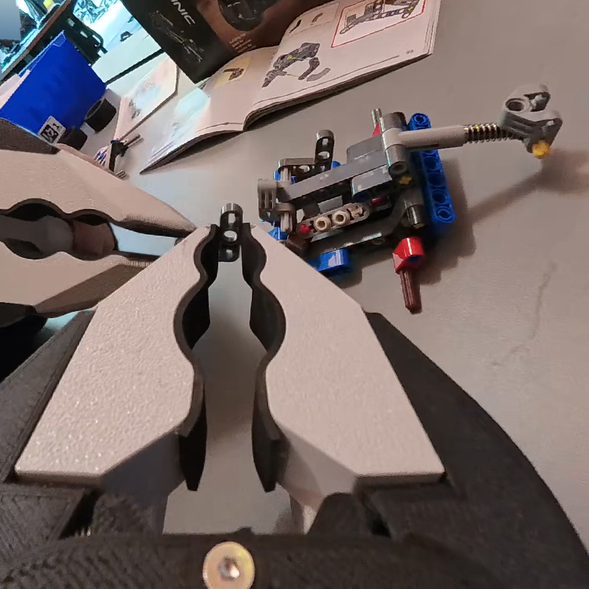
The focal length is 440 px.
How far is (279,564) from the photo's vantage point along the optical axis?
0.173 feet

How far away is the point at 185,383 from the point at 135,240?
27.4 centimetres

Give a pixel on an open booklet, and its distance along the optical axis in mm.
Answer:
(328, 51), 292 mm

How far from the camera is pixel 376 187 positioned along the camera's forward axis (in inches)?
6.57

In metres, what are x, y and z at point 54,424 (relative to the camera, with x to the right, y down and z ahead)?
(-0.039, 0.021, 0.066)

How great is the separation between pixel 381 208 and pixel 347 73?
136 millimetres

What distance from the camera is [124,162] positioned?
0.439 meters

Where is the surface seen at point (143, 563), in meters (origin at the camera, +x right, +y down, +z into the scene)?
(-0.018, 0.031, 0.050)

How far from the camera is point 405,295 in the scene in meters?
0.168

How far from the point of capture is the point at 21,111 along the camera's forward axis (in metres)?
0.574

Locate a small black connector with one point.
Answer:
(231, 225)

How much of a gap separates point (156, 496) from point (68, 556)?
0.025 meters

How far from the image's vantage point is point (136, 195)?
0.153 m

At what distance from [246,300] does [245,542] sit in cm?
16.9

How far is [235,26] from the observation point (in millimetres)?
353

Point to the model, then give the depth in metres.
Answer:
(362,197), 0.171 metres

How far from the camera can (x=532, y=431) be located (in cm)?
13.1
